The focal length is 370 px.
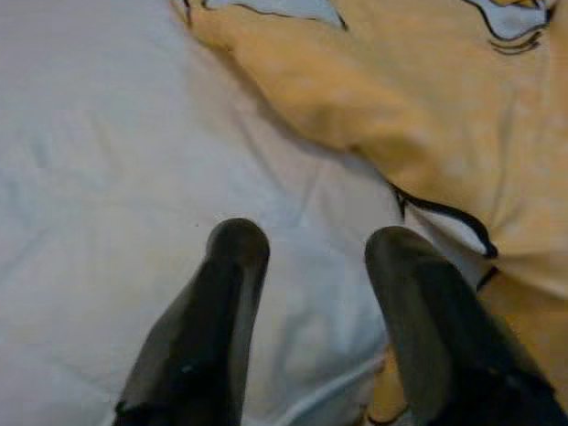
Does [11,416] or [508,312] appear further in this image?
[508,312]

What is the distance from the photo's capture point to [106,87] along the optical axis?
335 millimetres

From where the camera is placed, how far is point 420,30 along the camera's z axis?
1.097 feet

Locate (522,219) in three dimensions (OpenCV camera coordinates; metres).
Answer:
(0.136, 0.004, 0.208)

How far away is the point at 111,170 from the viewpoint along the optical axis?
0.26 metres

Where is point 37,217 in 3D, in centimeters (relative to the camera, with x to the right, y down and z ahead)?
(-15.9, 0.3, 24.0)

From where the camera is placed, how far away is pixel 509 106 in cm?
25.6

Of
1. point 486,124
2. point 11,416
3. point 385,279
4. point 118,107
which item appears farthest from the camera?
point 118,107

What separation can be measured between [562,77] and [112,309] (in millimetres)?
354

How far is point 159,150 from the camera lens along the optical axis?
275mm

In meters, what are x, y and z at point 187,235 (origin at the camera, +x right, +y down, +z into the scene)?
(-0.059, 0.014, 0.231)

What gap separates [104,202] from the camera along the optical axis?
0.807ft

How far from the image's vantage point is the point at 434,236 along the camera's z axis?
23.6cm

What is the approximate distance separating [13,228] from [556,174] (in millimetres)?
341

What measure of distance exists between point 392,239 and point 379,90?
0.16m

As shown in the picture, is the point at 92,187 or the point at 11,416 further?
the point at 92,187

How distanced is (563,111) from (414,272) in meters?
0.26

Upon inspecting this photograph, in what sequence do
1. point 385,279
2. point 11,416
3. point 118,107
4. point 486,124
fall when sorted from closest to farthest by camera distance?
point 385,279
point 11,416
point 486,124
point 118,107

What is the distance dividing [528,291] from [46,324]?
280 millimetres

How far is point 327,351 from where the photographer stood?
8.76 inches

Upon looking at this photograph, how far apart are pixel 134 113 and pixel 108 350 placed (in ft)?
0.62

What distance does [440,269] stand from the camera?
0.245ft
